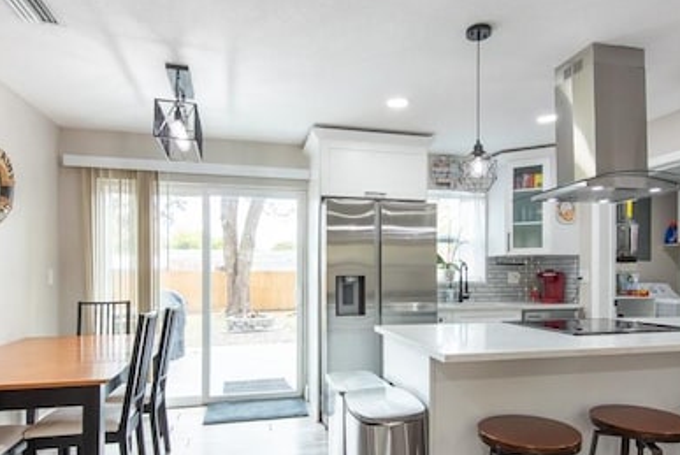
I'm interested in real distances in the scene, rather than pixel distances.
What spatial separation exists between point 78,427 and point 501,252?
12.4 ft

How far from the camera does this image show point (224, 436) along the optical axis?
3520mm

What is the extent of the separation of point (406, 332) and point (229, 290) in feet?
8.45

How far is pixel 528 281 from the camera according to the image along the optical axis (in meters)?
4.93

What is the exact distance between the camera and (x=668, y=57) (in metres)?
2.74

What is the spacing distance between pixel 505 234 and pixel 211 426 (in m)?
3.17

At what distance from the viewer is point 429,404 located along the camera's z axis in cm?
193

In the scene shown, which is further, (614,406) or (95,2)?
(95,2)

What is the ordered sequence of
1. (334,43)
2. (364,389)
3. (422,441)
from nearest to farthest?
(422,441), (364,389), (334,43)

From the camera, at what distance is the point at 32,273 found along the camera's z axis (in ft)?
12.0

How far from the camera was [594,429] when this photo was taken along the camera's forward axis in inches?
77.8

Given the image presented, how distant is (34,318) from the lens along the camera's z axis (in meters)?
3.65

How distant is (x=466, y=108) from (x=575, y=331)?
1923 millimetres

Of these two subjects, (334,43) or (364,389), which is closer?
(364,389)

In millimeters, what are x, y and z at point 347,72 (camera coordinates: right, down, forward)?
(54, -936, 3042)

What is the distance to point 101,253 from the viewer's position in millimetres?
4166

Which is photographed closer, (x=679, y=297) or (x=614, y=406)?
(x=614, y=406)

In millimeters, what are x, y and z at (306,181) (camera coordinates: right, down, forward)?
(-311, -425, 4737)

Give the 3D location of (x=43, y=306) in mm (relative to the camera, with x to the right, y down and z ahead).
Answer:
(-2318, 637, 3814)

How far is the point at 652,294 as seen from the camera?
191 inches

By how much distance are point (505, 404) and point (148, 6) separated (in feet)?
7.93

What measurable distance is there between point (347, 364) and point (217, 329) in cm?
139

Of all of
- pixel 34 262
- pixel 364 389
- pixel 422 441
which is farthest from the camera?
pixel 34 262
